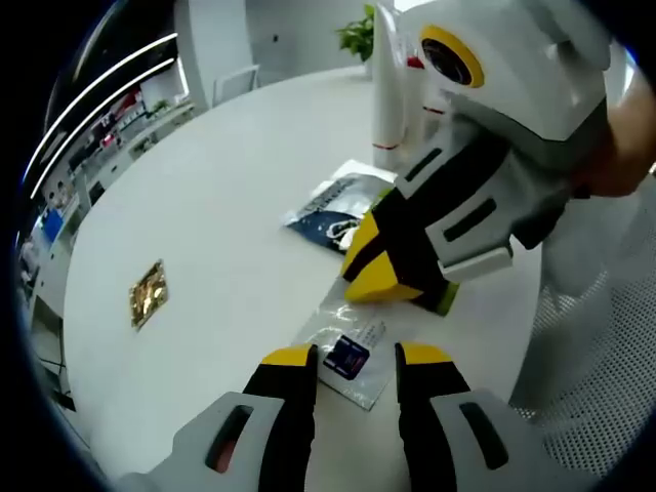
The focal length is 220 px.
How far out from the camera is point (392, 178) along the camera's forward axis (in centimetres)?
21.5

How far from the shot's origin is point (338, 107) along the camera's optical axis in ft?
1.331

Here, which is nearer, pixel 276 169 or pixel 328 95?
pixel 276 169

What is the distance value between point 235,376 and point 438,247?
14.5cm

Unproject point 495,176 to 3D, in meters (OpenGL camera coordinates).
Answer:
(0.060, 0.031, -0.070)

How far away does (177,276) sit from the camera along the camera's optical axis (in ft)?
0.532

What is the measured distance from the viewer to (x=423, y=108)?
161 millimetres

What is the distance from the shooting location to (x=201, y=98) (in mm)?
1530

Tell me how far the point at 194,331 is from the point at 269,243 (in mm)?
100

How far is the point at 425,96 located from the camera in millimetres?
154

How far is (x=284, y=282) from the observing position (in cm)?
15.5

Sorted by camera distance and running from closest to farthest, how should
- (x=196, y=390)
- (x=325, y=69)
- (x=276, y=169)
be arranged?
(x=196, y=390), (x=276, y=169), (x=325, y=69)

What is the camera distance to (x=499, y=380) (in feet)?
0.328

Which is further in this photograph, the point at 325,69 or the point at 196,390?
the point at 325,69

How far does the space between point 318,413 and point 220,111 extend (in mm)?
927

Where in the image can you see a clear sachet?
[343, 354]

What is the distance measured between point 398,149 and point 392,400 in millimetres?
220

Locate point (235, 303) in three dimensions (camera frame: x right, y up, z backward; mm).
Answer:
(-87, -39, -145)
